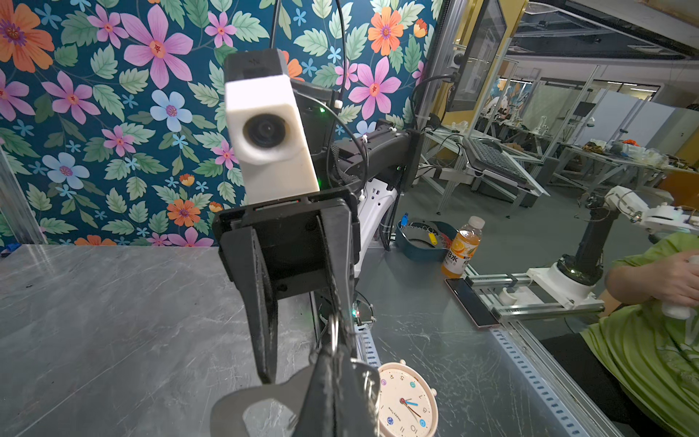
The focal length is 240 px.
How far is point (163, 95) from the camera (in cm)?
56.9
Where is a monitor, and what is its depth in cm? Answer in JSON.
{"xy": [491, 24], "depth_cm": 53.8}
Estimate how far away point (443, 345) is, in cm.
59.0
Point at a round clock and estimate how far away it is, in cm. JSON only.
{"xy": [409, 414], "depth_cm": 42.8}
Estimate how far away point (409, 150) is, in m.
0.461
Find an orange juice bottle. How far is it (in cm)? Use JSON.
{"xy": [467, 240], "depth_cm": 72.4}
